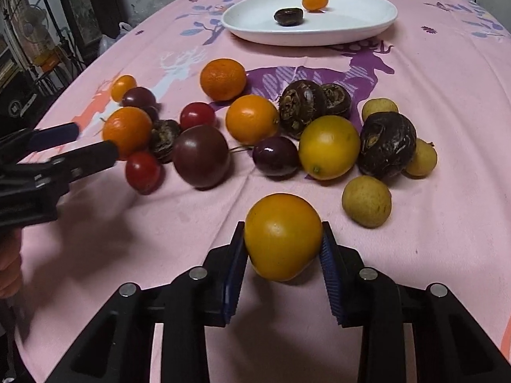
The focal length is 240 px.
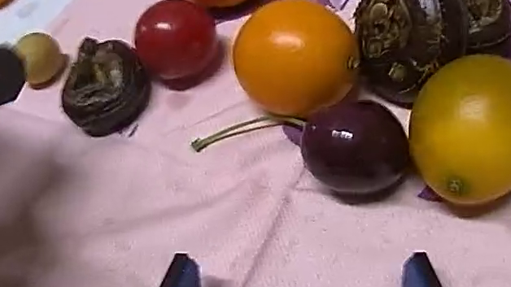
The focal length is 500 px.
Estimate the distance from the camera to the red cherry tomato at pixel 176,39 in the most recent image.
16.7 centimeters
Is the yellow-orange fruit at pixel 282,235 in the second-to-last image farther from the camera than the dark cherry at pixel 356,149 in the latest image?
no
